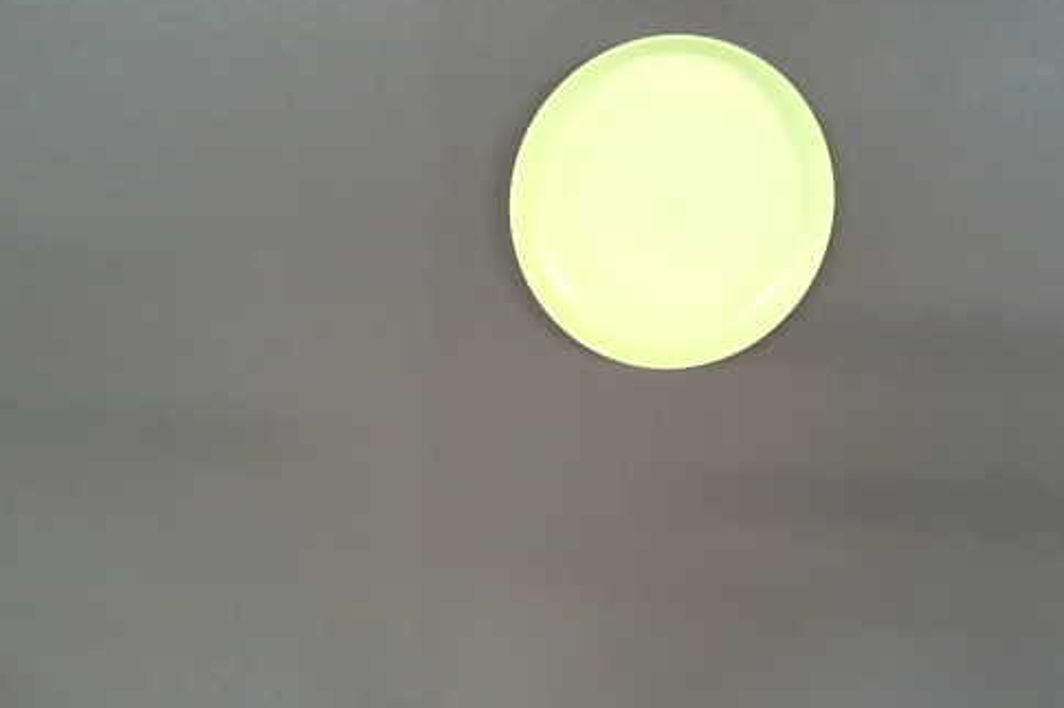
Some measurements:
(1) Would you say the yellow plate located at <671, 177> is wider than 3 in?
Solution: Yes
